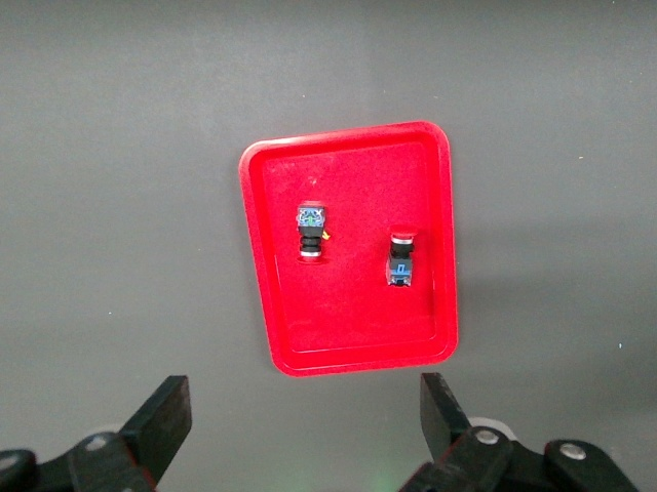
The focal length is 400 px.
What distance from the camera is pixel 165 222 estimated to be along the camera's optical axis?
1.798 ft

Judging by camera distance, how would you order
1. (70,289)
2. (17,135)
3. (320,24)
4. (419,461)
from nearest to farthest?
(320,24) → (17,135) → (70,289) → (419,461)

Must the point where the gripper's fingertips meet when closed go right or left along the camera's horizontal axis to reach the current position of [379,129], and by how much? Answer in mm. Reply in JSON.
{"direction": "right", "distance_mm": 70}

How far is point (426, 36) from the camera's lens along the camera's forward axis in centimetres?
48.6

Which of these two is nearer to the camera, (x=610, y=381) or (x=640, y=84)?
(x=640, y=84)

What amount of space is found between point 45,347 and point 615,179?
85.1cm

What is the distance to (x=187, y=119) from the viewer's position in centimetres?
51.4

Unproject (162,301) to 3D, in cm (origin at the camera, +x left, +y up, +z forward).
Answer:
(24.6, -7.5, 57.8)

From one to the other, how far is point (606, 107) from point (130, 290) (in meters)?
0.69

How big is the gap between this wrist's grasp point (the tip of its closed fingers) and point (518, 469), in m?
0.09

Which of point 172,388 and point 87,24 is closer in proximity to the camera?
point 172,388

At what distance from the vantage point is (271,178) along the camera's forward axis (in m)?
0.53

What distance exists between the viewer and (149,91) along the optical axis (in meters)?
0.51

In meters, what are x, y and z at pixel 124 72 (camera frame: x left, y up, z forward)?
(0.262, 0.226, 0.500)

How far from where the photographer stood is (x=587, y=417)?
616 mm

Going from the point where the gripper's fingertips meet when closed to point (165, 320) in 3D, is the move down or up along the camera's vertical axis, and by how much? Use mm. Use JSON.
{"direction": "down", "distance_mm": 41}

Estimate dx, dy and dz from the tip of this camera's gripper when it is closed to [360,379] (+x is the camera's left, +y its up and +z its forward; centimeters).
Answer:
(-5.5, -13.5, 44.1)

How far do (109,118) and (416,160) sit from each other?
405 mm

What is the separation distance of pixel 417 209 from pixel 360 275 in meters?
0.12

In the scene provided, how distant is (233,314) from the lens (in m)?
0.58

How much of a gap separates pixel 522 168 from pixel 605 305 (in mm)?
242

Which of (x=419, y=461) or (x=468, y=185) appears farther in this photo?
(x=419, y=461)

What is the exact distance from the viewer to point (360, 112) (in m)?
0.51

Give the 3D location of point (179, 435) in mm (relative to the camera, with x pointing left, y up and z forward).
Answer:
(54, -66, 141)

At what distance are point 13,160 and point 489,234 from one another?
65.1 centimetres

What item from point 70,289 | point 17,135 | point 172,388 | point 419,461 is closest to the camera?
point 172,388

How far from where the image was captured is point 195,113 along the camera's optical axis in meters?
0.51
